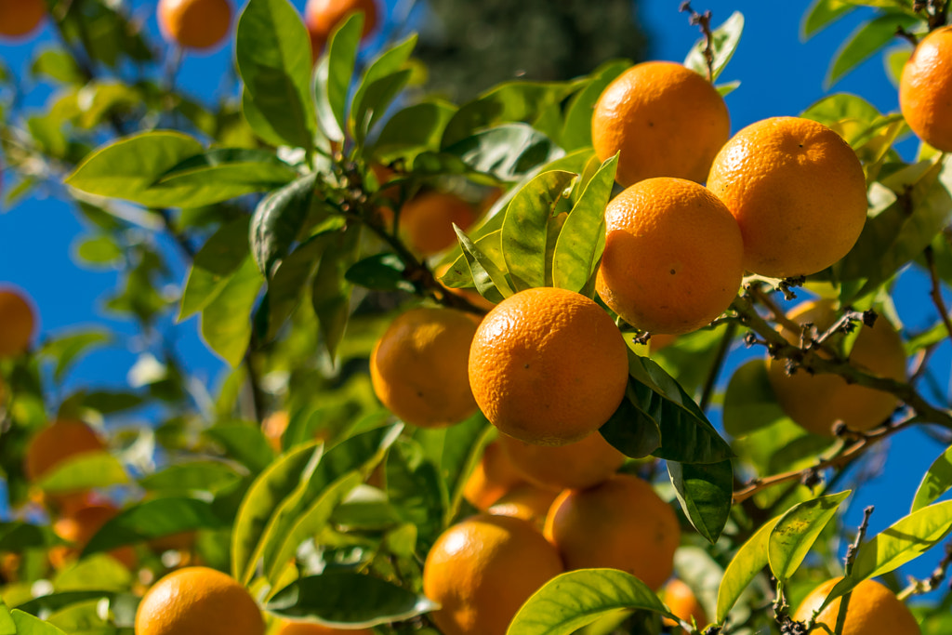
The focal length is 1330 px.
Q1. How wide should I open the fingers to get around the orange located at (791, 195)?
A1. About 7.1 centimetres.

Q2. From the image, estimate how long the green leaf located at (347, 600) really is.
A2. It measures roughly 8.5 centimetres.

